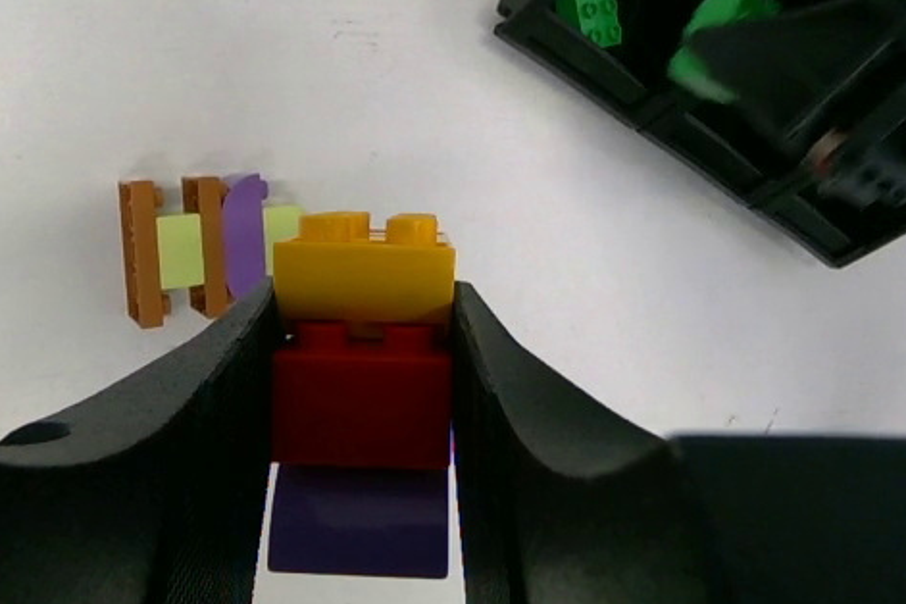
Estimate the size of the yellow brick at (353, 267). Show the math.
Real span ~ 3.1 cm
Opposite edges: (273, 265), (452, 271)
Span in pixels = sqrt((452 - 273)**2 + (271 - 265)**2) = 179 px
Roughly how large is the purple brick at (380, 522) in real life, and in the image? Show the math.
Real span ~ 2.9 cm
Opposite edges: (271, 519), (446, 524)
Span in pixels = sqrt((446 - 271)**2 + (524 - 519)**2) = 175 px
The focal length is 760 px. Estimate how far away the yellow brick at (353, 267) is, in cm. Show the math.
Depth = focal length * real span / span in pixels = 760 * 3.1 / 179 = 13.2 cm
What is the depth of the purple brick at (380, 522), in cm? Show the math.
Depth = focal length * real span / span in pixels = 760 * 2.9 / 175 = 12.6 cm
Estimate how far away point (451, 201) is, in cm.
43.6
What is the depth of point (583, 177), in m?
0.49
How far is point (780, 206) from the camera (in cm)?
52.7
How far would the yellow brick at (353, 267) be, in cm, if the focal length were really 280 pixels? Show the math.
Depth = focal length * real span / span in pixels = 280 * 3.1 / 179 = 4.8 cm
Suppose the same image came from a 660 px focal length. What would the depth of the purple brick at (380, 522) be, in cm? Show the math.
Depth = focal length * real span / span in pixels = 660 * 2.9 / 175 = 10.9 cm
